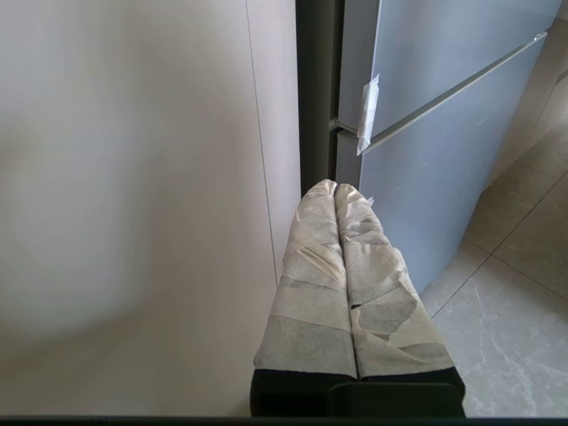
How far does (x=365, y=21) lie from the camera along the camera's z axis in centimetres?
40.5

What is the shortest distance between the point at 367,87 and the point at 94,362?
1.571 feet

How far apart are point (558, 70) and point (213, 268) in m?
1.418

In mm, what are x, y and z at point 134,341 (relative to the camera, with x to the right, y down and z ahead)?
(-202, 173, 526)

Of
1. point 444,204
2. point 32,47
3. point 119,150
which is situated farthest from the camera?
point 444,204

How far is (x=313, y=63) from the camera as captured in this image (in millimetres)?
491

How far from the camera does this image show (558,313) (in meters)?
1.197

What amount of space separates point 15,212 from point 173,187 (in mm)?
148

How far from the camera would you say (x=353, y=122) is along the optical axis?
0.506 metres

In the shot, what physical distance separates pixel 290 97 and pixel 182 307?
328 millimetres

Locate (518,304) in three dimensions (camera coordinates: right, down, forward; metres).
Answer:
(0.775, 0.302, 1.228)

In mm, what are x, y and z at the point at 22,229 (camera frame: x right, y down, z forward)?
(-227, 15, 344)

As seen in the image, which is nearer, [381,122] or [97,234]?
[97,234]

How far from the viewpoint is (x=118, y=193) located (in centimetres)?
39.1

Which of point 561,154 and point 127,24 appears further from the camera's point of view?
point 561,154

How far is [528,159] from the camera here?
1.719m

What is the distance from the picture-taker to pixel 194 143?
42.1cm

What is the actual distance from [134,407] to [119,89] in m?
0.500

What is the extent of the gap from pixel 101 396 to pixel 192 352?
5.80 inches

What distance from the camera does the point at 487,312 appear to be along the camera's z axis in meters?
1.214

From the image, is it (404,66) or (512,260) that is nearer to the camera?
(404,66)

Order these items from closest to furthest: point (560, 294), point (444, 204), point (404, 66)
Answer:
1. point (404, 66)
2. point (444, 204)
3. point (560, 294)

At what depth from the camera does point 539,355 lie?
110.8cm
